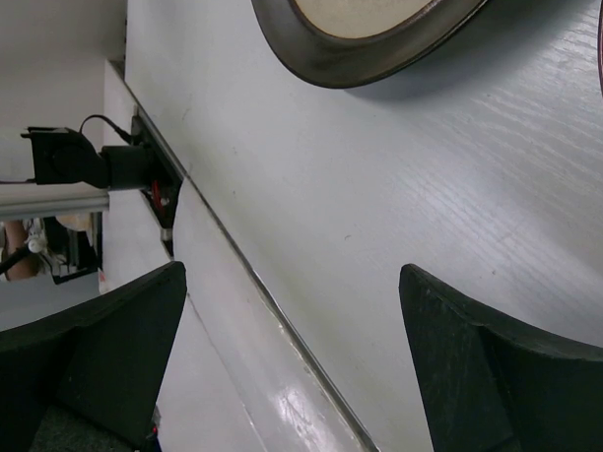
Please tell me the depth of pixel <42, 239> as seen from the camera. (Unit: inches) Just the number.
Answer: 54.8
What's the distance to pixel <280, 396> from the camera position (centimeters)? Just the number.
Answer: 35.5
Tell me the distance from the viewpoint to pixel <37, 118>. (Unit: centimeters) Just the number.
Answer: 71.0
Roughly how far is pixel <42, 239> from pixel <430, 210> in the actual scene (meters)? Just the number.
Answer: 1.555
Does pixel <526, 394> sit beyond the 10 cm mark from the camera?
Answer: No
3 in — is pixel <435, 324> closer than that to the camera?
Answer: No
